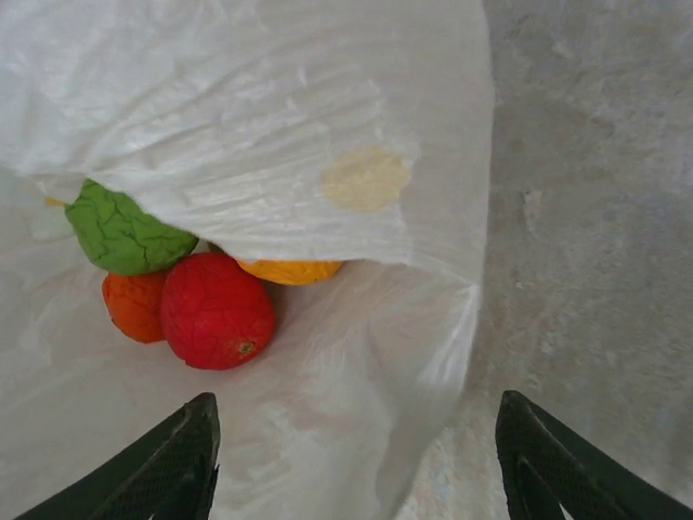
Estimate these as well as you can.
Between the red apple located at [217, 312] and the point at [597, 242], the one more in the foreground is the point at [597, 242].
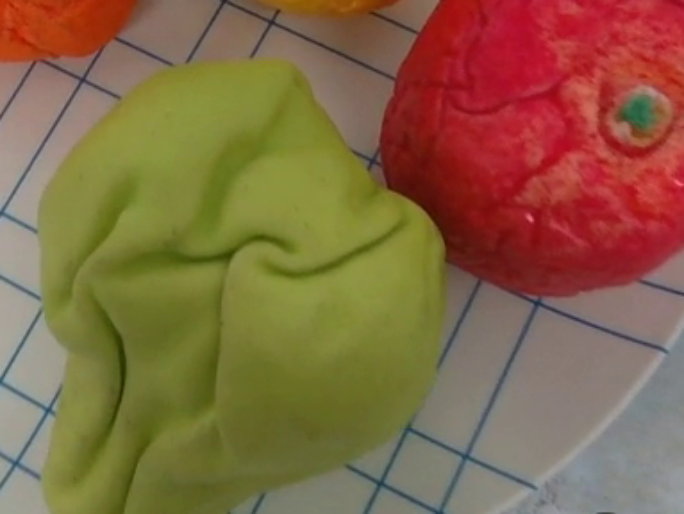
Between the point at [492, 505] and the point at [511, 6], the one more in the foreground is the point at [511, 6].
